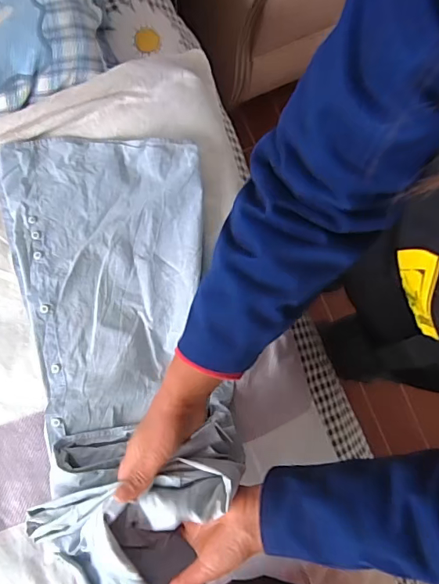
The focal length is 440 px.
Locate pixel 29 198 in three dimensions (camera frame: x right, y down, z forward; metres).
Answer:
(-0.260, -0.119, 0.573)

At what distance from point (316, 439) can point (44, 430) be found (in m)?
0.402

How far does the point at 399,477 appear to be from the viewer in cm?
36.4

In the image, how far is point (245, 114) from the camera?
1.330 m

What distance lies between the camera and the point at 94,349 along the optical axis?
0.554 meters

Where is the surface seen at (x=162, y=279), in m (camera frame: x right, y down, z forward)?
(-0.082, -0.009, 0.588)

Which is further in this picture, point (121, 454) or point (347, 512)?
point (121, 454)

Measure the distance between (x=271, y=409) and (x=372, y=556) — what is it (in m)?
0.251

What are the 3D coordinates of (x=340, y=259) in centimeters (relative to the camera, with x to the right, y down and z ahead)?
(8.7, -1.9, 37.0)

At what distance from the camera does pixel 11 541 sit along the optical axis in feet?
1.586

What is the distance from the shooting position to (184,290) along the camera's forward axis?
57.4 centimetres

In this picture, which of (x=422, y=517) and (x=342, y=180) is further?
(x=422, y=517)

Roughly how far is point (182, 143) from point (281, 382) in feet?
1.142

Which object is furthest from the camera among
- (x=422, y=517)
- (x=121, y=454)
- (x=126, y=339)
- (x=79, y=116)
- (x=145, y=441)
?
(x=79, y=116)

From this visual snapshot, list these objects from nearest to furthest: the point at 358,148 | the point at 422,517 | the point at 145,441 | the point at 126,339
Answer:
the point at 358,148, the point at 422,517, the point at 145,441, the point at 126,339

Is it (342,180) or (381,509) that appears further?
(381,509)

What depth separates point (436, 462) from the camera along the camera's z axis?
0.372 m

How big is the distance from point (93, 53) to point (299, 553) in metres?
0.630

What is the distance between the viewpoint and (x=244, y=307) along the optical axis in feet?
1.214

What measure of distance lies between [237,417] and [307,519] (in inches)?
8.07

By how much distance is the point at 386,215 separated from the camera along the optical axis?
0.359 metres

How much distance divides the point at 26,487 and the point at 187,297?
320 millimetres

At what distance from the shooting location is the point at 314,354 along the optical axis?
28.61 inches
